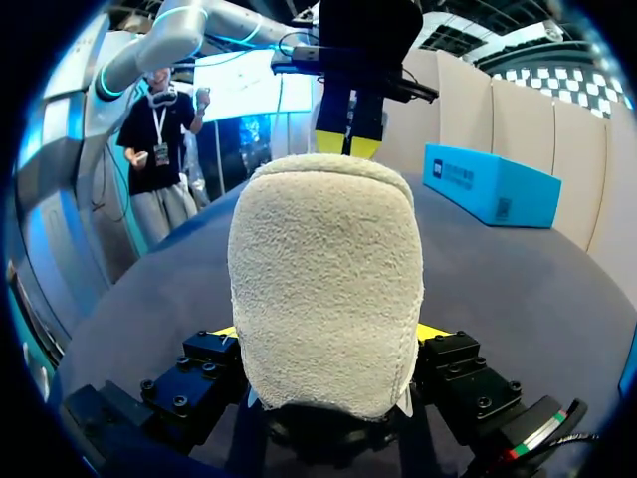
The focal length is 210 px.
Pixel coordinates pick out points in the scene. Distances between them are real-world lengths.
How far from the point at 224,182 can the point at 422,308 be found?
1.980m

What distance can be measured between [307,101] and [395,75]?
1.770 meters

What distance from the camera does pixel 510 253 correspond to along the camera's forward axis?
244mm

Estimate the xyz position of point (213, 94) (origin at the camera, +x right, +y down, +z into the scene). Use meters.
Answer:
(-0.978, -1.243, 1.179)

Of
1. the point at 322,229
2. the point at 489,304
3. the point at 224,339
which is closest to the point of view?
the point at 322,229

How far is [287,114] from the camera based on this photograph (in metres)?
1.573

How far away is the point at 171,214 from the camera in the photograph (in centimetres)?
94.9

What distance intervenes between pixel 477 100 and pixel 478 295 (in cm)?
223.1

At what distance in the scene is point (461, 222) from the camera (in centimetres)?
35.0

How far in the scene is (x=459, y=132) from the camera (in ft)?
4.734

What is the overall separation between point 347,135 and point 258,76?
1.830 meters

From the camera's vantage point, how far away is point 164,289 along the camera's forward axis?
0.621ft

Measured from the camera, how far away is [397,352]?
2.20 inches

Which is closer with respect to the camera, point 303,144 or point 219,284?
point 219,284

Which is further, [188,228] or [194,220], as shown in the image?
[194,220]

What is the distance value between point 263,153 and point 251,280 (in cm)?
219.9

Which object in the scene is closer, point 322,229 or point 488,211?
point 322,229

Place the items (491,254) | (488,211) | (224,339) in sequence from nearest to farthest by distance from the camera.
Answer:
(224,339) → (491,254) → (488,211)

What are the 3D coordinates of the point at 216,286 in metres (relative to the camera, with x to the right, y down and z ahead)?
(-0.127, 0.045, 0.201)

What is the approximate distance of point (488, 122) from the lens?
142.5 cm

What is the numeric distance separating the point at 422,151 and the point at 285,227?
1903 millimetres

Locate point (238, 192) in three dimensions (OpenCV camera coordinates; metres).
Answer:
(-0.283, -0.158, 0.573)

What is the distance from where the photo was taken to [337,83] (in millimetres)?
123
